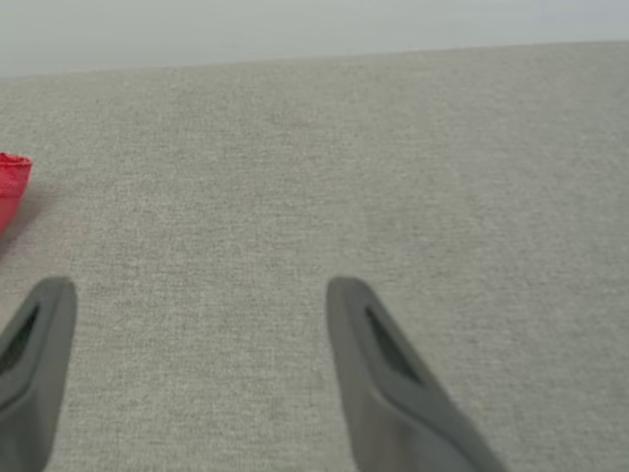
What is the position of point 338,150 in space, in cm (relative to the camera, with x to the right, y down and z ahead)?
(1.1, -4.5, 34.8)

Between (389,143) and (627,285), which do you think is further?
(389,143)

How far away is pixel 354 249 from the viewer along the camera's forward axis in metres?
0.29

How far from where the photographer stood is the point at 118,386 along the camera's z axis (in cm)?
22.8

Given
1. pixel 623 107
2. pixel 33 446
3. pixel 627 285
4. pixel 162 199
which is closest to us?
pixel 33 446

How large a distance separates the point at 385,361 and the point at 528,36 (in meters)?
0.59

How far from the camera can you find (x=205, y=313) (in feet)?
0.84

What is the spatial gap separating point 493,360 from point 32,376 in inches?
7.90

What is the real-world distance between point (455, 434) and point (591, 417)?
0.581 feet

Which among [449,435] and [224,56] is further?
[224,56]

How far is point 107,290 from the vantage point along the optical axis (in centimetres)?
26.4

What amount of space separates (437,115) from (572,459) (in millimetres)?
210

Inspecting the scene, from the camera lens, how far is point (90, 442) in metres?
0.21

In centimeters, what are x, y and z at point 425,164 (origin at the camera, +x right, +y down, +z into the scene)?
(5.3, -3.6, 33.9)

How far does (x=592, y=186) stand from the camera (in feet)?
1.08

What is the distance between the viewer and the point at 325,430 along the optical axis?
0.727 ft

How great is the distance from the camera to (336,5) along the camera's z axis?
589mm

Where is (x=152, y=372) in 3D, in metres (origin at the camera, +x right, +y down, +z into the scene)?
(-0.061, 0.051, 0.234)

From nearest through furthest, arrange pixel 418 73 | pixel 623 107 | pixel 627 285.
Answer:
1. pixel 627 285
2. pixel 623 107
3. pixel 418 73

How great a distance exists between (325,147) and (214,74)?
0.13m

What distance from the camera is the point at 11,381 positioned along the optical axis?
0.251 feet

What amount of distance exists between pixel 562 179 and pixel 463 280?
0.09 meters

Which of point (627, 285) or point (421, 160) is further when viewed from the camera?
point (421, 160)
